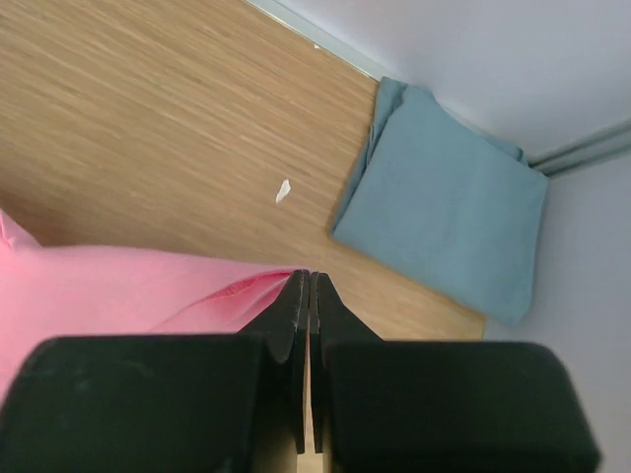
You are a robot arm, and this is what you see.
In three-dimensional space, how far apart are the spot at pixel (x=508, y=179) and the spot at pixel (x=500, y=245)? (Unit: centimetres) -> 9.3 centimetres
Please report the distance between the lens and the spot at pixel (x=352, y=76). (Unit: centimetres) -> 48.1 centimetres
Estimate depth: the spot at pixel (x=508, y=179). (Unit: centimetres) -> 49.8 centimetres
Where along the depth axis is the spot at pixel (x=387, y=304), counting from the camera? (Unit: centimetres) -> 44.4 centimetres
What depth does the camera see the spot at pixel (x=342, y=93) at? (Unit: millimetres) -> 471 millimetres
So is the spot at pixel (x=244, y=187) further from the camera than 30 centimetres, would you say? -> yes
